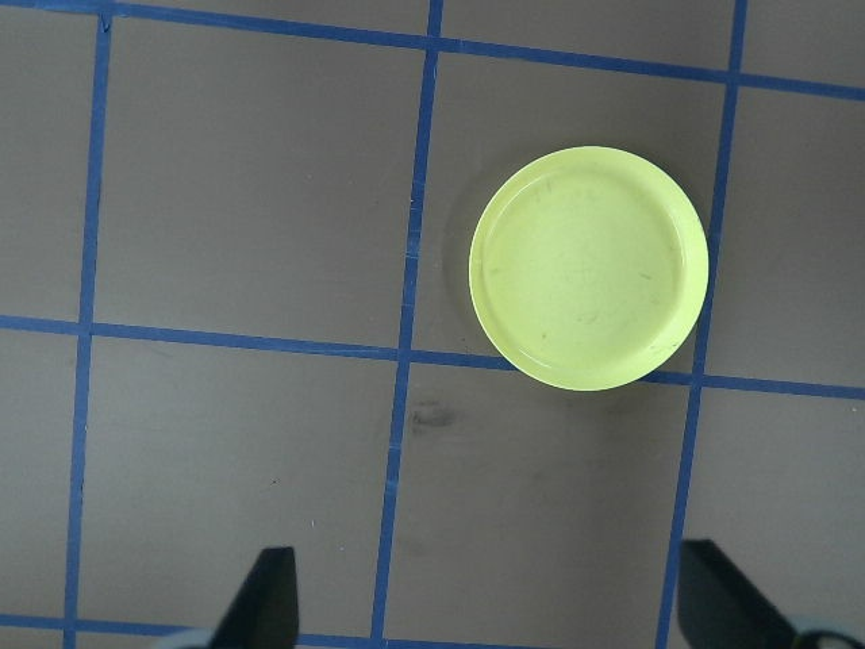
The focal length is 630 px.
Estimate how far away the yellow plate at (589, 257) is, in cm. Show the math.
Real size ≈ 18.3 cm
Edge pixels: (503, 354), (674, 183)
Apparent size = √((674 - 503)² + (354 - 183)²) = 242 px
Distance = focal length × real size / apparent size = 630 × 18.3 / 242 = 47.6 cm
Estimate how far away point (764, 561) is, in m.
0.52
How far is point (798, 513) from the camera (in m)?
0.52
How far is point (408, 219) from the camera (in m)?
0.48
